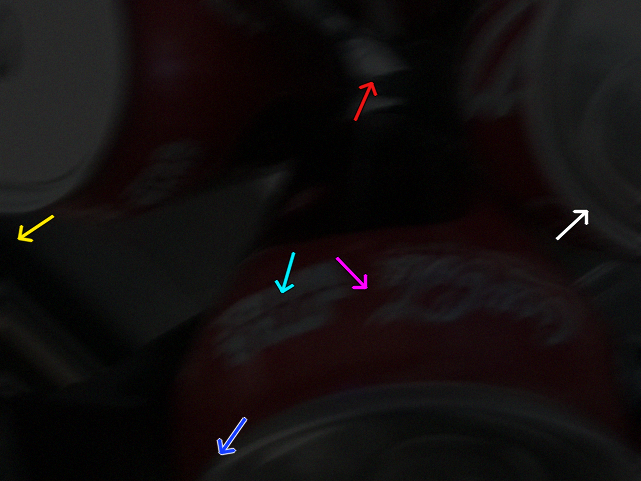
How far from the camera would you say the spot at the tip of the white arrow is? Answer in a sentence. From the lens, the spot at the tip of the white arrow is about 7.5cm away.
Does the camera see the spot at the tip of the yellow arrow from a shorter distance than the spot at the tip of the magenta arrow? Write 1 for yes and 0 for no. 0
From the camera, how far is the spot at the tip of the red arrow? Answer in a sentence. From the lens, the spot at the tip of the red arrow is about 17.8cm away.
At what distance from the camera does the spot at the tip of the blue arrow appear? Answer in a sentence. From where the picture was taken, the spot at the tip of the blue arrow is about 5.2cm away.
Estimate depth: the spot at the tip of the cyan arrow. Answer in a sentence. From where the picture was taken, the spot at the tip of the cyan arrow is about 6.5cm away.
